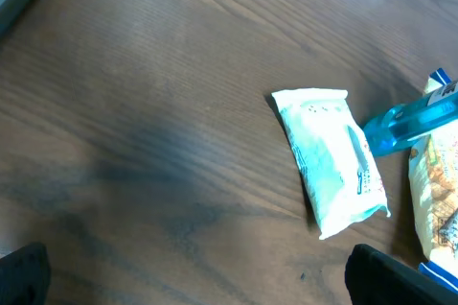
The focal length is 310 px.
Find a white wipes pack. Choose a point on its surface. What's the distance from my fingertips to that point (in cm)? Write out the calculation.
Where the fingertips would meet: pixel (192, 261), depth ≈ 9.5 cm
White wipes pack: pixel (332, 154), depth ≈ 23.6 cm
Ahead = object depth − fingertip depth = 23.6 − 9.5 = 14.1 cm
Right of the fingertips ≈ 10.5 cm
Down from the fingertips ≈ -3.1 cm
Total distance = √(ahead² + right² + down²) = √(14.1² + 10.5² + (-3.1)²) = 17.9 cm
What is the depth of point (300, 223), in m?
0.24
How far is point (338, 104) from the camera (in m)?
0.27
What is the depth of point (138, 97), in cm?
22.7
